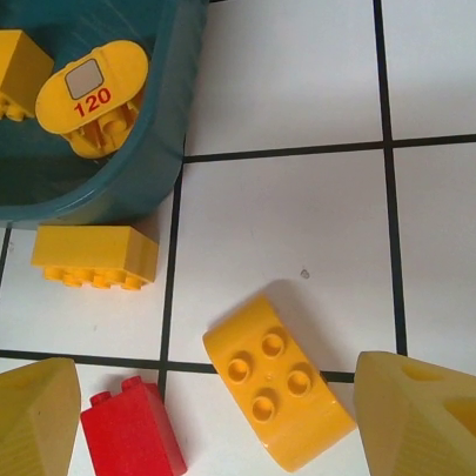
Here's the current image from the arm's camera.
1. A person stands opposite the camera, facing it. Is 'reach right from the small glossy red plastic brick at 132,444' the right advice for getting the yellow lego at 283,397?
no
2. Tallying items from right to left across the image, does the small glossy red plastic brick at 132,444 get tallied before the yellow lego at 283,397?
no
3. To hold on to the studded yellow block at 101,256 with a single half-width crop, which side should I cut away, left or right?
right
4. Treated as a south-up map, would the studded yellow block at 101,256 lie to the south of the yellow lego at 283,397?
yes
